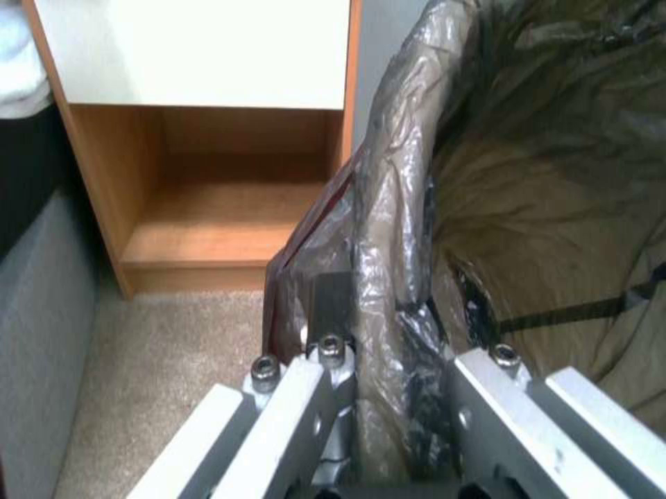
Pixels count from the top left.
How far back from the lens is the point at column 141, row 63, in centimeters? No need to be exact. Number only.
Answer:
41
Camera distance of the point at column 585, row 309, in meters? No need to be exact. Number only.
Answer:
0.21
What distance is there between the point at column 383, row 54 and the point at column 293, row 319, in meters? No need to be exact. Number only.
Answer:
0.71
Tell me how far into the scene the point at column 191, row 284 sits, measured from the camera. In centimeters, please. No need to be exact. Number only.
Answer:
63
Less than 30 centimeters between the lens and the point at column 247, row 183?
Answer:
No.
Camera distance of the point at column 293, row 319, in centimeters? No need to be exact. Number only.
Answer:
15
